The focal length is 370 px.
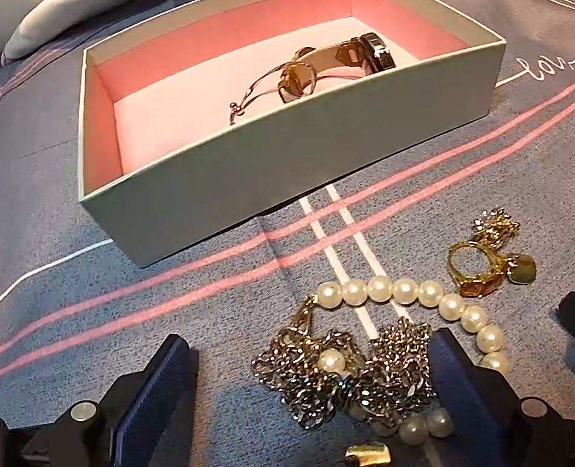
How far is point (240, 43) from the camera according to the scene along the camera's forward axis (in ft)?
0.79

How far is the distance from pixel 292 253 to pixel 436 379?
0.07m

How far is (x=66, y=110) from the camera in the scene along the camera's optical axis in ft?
0.79

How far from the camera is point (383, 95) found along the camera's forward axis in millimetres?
137

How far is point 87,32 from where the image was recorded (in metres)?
0.32

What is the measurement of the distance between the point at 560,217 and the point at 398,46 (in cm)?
15.7

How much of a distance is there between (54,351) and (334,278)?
125mm

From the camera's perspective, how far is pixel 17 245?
172mm

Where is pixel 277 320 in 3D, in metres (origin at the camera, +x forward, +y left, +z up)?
(0.132, 0.004, -0.031)

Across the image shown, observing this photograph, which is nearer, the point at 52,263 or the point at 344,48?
the point at 52,263

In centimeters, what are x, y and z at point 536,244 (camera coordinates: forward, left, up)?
(12.8, -10.2, -0.5)

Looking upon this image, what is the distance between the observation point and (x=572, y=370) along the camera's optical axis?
96 millimetres

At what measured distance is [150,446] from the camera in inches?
3.09

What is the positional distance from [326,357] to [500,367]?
0.06 m

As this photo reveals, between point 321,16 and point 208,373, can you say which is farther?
point 321,16

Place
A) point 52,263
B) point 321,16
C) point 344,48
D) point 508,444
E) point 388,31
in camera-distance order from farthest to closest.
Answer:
point 321,16, point 388,31, point 344,48, point 52,263, point 508,444

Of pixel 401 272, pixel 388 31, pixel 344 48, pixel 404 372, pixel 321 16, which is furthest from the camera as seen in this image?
pixel 321 16

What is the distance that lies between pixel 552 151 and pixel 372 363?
0.458ft

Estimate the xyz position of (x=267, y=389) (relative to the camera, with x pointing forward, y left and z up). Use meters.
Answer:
(0.118, 0.007, -0.053)

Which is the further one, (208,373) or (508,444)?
(208,373)

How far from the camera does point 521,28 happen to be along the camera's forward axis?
21.2 centimetres

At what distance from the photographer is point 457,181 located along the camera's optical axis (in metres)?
0.15

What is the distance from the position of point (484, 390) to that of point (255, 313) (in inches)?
3.33
